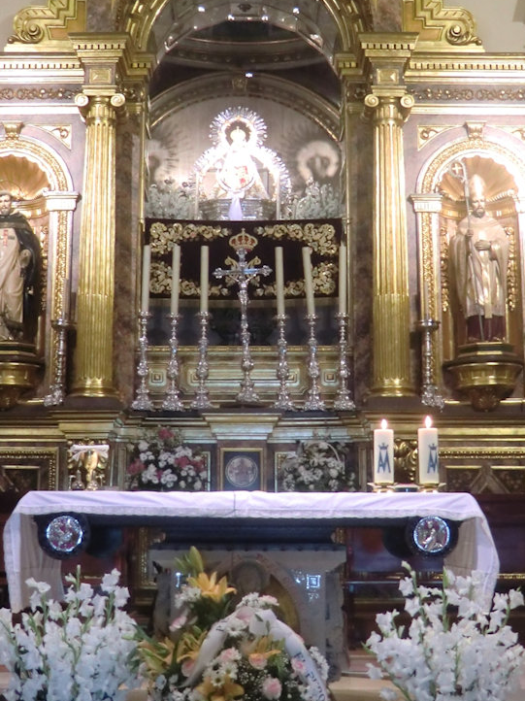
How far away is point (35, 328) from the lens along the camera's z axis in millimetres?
11214

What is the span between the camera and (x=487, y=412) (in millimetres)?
11019

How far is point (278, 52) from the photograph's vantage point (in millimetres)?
14816

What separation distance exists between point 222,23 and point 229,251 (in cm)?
390

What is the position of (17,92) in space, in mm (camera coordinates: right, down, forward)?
(-2218, -2336, 11544)

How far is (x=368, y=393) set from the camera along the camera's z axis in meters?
10.9

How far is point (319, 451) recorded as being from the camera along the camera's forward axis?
10.7m

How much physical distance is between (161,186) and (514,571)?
273 inches

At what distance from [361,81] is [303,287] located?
77.9 inches

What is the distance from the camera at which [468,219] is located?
11.2 metres

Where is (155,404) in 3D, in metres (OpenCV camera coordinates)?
(-0.94, 0.47, 11.31)

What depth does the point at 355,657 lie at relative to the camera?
28.6 ft

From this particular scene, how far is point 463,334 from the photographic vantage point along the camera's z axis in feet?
36.6

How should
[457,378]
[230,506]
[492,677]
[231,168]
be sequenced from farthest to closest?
[231,168] > [457,378] > [230,506] > [492,677]

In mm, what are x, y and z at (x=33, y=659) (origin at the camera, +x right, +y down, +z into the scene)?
(-895, 1207, 5086)

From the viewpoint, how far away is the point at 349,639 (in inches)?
366

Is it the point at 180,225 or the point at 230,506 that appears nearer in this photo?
the point at 230,506

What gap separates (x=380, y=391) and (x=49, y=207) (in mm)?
3378

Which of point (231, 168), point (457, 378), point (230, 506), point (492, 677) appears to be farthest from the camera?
point (231, 168)

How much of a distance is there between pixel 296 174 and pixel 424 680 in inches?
406

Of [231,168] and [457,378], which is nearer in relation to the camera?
[457,378]

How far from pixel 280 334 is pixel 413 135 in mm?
2288

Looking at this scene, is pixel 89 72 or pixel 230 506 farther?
pixel 89 72
